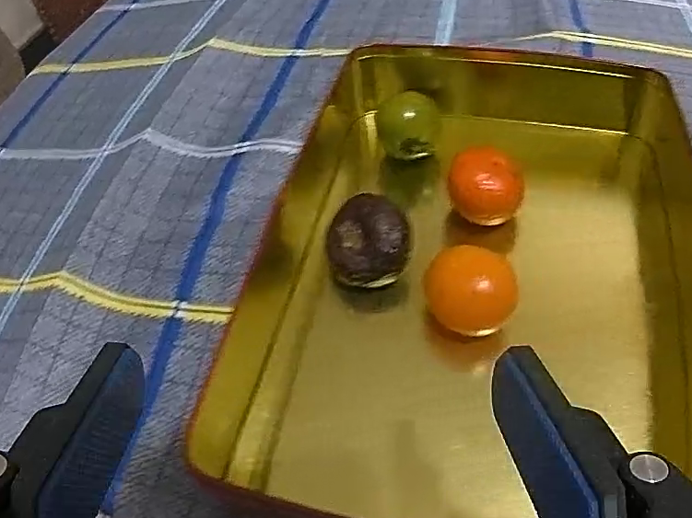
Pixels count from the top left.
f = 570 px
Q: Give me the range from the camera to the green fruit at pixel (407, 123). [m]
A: approximately 0.282m
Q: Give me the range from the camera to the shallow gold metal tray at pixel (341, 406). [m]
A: approximately 0.214m
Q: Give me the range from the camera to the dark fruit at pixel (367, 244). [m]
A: approximately 0.239m
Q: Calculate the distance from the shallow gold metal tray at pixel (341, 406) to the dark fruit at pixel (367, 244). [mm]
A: approximately 69mm
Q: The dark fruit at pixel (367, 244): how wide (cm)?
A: approximately 3.7cm
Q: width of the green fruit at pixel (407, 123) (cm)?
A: approximately 3.3cm
